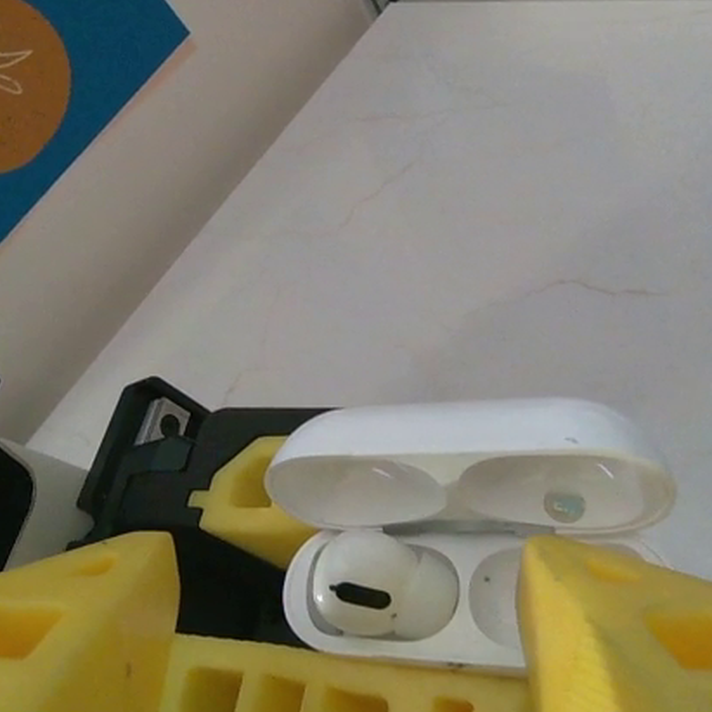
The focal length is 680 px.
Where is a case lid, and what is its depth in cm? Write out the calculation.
Location: (567, 465)
Edges: (273, 460), (664, 468)
Apparent span = √((664 - 273)² + (468 - 460)²) = 391 px
True span ≈ 5.3 cm
Distance from the camera = focal length · true span / apparent span = 680 · 5.3 / 391 = 9.2 cm
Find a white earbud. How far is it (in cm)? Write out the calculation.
Location: (378, 586)
Edges: (312, 581), (457, 587)
Apparent span = √((457 - 312)² + (587 - 581)²) = 145 px
True span ≈ 2.2 cm
Distance from the camera = focal length · true span / apparent span = 680 · 2.2 / 145 = 10.3 cm
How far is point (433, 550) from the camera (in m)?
0.101
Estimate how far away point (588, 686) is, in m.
0.070
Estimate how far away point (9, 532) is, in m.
0.117
